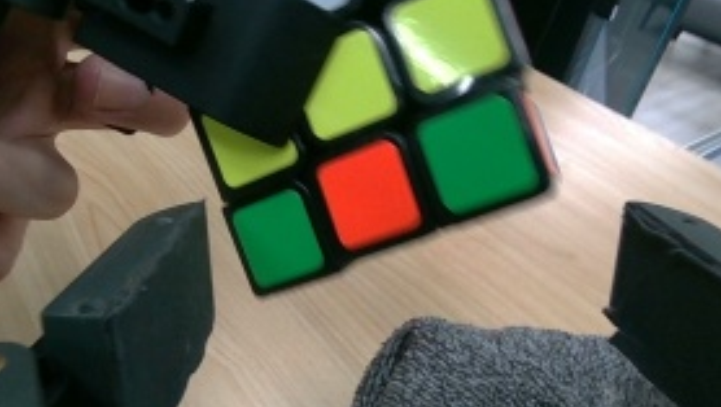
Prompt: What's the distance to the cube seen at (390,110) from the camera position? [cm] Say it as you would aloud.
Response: seven centimetres

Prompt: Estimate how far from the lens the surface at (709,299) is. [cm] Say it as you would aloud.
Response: nine centimetres

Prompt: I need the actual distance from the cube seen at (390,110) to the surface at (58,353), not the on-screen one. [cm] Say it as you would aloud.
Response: six centimetres

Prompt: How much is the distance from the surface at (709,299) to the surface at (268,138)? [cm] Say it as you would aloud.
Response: seven centimetres

